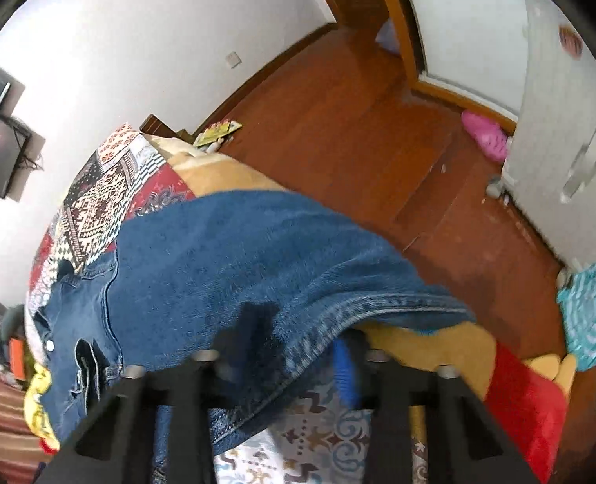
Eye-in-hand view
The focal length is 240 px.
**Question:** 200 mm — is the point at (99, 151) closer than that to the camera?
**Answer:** nope

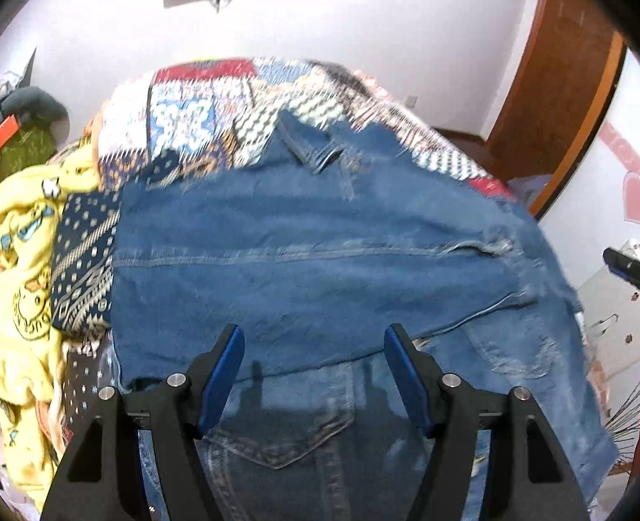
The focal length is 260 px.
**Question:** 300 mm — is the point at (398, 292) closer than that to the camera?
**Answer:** yep

